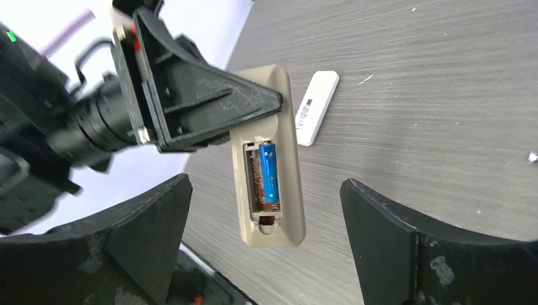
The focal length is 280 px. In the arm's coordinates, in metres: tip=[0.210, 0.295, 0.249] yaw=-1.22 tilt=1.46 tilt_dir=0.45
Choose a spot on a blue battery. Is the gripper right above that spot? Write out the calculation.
Blue battery: pixel (268, 173)
Spot straight below the gripper: (407, 251)
Gap right in the image: about -0.023 m
Gap up in the image: about 0.025 m
Image right, in the arm's axes = (cos(yaw), sin(yaw)) = (cos(-1.22), sin(-1.22)) = (0.344, -0.939)
Image up, in the arm's axes = (-sin(yaw), cos(yaw)) = (0.939, 0.344)
Move = gap right * image right + gap up * image up = -0.023 * (0.344, -0.939) + 0.025 * (0.939, 0.344) = (0.016, 0.030) m
Target = tip + move = (0.210, 0.295) + (0.016, 0.030) = (0.226, 0.325) m
Length of the move = sqrt(0.016^2 + 0.030^2) = 0.034 m
Lined up (within 0.02 m)? 0.034 >= 0.02, so no
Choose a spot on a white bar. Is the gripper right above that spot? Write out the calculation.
White bar: pixel (314, 108)
Spot straight below the gripper: (407, 251)
Gap right in the image: about -0.082 m
Gap up in the image: about 0.230 m
Image right, in the arm's axes = (cos(yaw), sin(yaw)) = (cos(-1.22), sin(-1.22)) = (0.344, -0.939)
Image up, in the arm's axes = (-sin(yaw), cos(yaw)) = (0.939, 0.344)
Move = gap right * image right + gap up * image up = -0.082 * (0.344, -0.939) + 0.230 * (0.939, 0.344) = (0.188, 0.156) m
Target = tip + move = (0.210, 0.295) + (0.188, 0.156) = (0.398, 0.451) m
Length of the move = sqrt(0.188^2 + 0.156^2) = 0.244 m
Lined up (within 0.02 m)? 0.244 >= 0.02, so no
